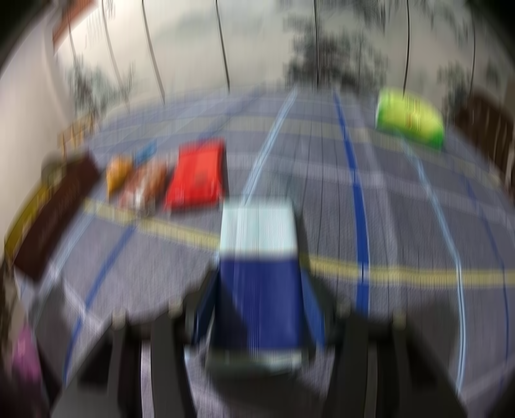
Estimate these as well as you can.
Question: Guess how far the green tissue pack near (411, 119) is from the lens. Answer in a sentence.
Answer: The image puts the green tissue pack near (411, 119) at a depth of 0.225 metres.

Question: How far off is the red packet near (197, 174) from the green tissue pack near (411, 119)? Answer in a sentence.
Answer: From the green tissue pack near (411, 119) to the red packet near (197, 174) it is 0.339 metres.

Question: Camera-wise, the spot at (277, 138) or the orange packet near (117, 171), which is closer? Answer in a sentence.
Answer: Of the spot at (277, 138) and the orange packet near (117, 171), the camera is closer to the orange packet near (117, 171).

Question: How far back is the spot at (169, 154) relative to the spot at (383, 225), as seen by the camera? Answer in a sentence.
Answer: The range offset of the spot at (169, 154) beyond the spot at (383, 225) is 0.114 metres.

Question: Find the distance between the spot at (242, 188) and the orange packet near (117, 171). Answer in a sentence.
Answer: The spot at (242, 188) and the orange packet near (117, 171) are 0.162 metres apart.

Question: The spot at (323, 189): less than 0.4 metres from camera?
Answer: Yes.

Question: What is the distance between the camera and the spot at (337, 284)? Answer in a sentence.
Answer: From the lens, the spot at (337, 284) is about 0.120 metres away.

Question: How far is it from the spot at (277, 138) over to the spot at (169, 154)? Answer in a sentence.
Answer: The actual distance between the spot at (277, 138) and the spot at (169, 154) is close to 0.157 metres.

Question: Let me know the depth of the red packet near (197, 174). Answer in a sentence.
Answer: The camera sees the red packet near (197, 174) at a depth of 0.193 metres.

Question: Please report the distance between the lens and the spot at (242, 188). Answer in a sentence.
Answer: The z-distance from the camera to the spot at (242, 188) is 0.191 metres.

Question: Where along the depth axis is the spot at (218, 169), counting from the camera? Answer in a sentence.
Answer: Along the camera's viewing axis, the spot at (218, 169) is 0.197 metres out.

